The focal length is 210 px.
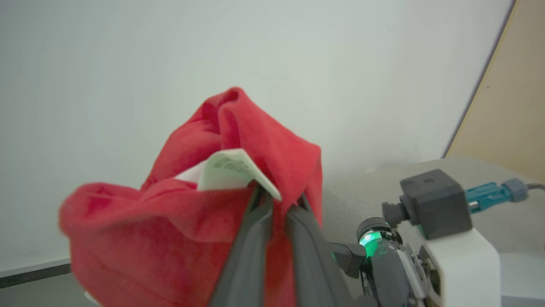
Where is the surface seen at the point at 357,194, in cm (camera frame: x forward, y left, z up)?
(62.2, -25.4, -9.5)

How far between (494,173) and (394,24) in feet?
2.313

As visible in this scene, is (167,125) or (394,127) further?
(394,127)

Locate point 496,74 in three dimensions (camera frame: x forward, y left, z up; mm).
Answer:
(1060, -1219, 483)

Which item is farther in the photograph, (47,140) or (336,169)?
(336,169)

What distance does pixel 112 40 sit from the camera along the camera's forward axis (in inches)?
17.42

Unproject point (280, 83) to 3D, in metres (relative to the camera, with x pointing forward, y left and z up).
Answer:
(0.678, -0.023, 0.261)

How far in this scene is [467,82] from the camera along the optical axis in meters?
1.191

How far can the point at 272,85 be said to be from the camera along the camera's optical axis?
2.190 feet

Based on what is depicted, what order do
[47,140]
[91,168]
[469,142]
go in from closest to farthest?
[47,140] < [91,168] < [469,142]

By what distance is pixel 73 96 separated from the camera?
44.9cm

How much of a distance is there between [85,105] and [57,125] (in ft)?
0.259

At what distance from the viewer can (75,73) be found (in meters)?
0.435

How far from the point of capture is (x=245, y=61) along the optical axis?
1.963 feet

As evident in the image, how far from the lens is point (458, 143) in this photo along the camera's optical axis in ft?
4.091

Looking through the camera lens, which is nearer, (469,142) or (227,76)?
(227,76)

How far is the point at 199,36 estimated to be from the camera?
520 millimetres

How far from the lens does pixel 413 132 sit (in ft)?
3.784

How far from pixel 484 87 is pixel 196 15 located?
152.0cm

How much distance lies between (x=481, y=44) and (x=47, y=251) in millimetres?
2088

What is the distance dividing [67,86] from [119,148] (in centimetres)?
17.4

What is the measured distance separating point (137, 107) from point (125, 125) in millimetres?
57

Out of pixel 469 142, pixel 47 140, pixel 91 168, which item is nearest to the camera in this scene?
pixel 47 140
